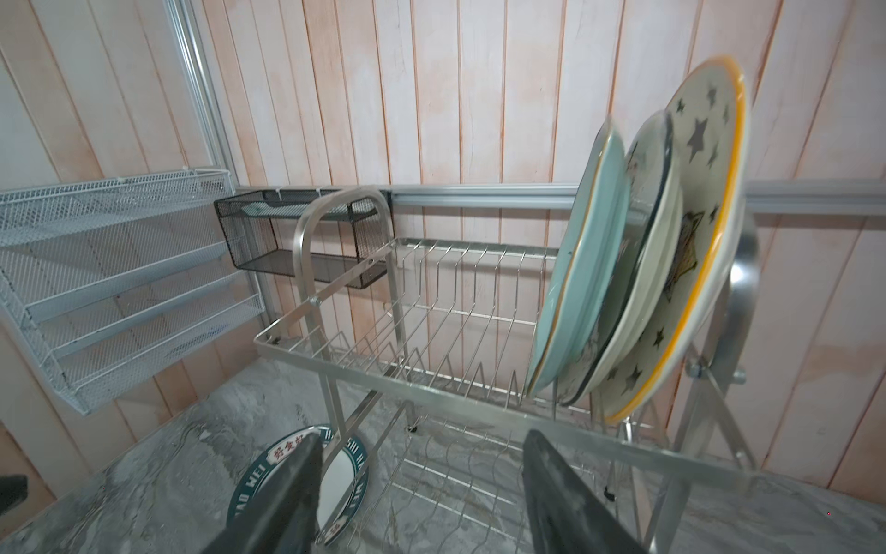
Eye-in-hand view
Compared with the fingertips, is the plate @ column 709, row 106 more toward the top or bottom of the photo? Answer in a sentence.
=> The plate @ column 709, row 106 is nearer the top of the photo than the fingertips.
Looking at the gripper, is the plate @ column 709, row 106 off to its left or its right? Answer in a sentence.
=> Relative to my fingers, the plate @ column 709, row 106 is on my right.
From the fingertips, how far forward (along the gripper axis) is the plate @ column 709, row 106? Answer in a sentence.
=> The along-axis distance from the fingertips to the plate @ column 709, row 106 works out to 12.4 cm.
